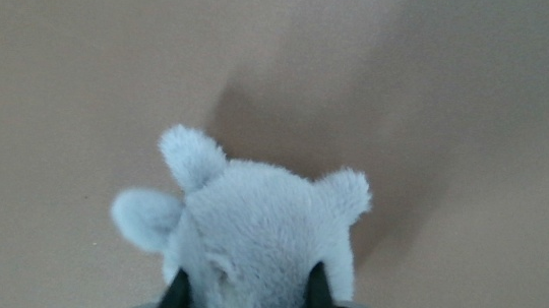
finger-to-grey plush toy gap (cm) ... 3
